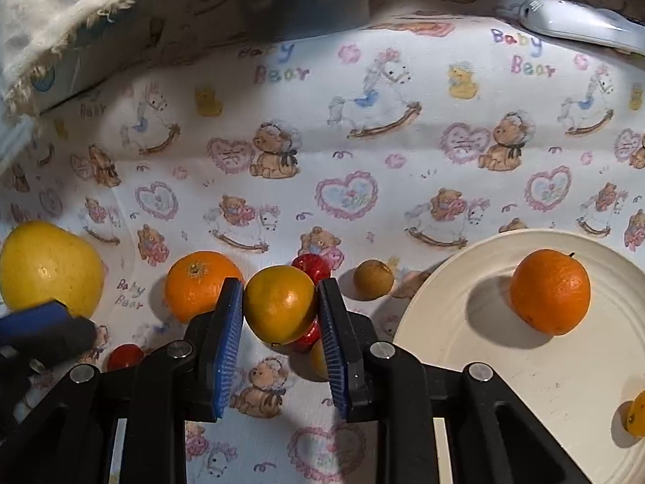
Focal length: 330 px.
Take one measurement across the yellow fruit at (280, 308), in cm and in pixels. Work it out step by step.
True size: about 3.0 cm
Edge pixels: (280, 265), (280, 344)
Apparent size = 344 - 265 = 79 px
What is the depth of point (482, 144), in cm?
15.2
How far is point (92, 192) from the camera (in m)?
0.24
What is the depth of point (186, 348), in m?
0.08
